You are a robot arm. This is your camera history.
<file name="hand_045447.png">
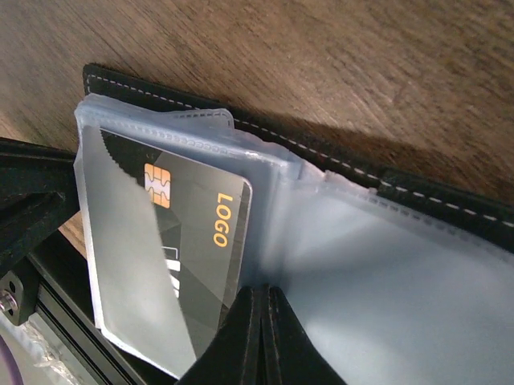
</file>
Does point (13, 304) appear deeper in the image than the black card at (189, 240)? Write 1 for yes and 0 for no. 1
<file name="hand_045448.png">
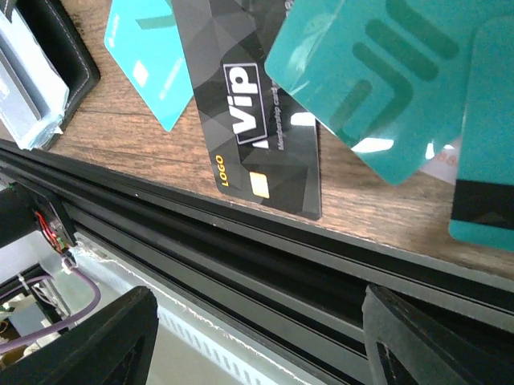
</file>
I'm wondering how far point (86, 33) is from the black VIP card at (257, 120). ~11.1 cm
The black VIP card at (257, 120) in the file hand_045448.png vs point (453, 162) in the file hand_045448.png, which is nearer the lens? point (453, 162) in the file hand_045448.png
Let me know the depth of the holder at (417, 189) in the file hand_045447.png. ~6.7 cm
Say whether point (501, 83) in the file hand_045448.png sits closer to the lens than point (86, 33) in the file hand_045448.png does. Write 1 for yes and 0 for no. 1
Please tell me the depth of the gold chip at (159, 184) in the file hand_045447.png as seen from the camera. ~8.8 cm
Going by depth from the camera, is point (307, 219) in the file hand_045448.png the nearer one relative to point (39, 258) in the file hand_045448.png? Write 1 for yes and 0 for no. 1
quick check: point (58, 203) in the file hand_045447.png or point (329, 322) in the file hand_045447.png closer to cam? point (329, 322) in the file hand_045447.png
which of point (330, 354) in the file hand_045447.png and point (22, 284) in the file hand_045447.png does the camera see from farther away point (22, 284) in the file hand_045447.png
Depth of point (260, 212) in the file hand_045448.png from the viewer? ~14.0 cm
